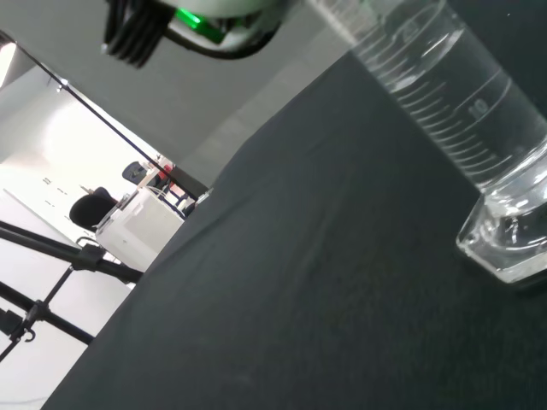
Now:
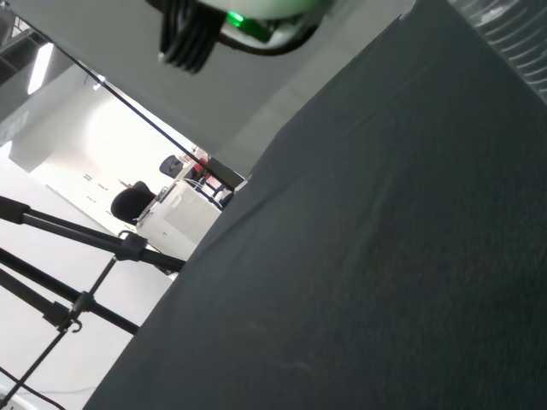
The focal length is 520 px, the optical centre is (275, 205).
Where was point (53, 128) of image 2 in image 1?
[12, 130]
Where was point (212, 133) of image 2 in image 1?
[177, 142]
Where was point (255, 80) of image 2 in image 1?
[222, 92]
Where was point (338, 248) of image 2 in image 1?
[285, 269]
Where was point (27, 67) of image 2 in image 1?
out of view
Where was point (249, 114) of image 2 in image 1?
[214, 125]
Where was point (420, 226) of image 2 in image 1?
[356, 252]
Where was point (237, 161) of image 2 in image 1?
[201, 170]
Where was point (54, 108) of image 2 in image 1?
[14, 109]
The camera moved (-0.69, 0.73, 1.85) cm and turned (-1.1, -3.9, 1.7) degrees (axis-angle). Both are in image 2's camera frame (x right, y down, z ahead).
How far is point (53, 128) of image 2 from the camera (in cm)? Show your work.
Same point in image 1: (12, 130)
Lens distortion: small
With the camera's turn undone = (12, 130) rotated by (1.1, 3.9, -1.7) degrees = (52, 129)
Disparity in x = 52 - 53 = -1 px, too small to triangulate
Depth by eye ≈ 526.9 cm
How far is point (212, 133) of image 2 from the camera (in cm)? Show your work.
Same point in image 1: (177, 142)
Lens distortion: small
With the camera's turn undone = (177, 142) rotated by (1.1, 3.9, -1.7) degrees = (211, 135)
Disparity in y = 135 - 133 = 2 px, too small to triangulate
Depth by eye ≈ 221.4 cm
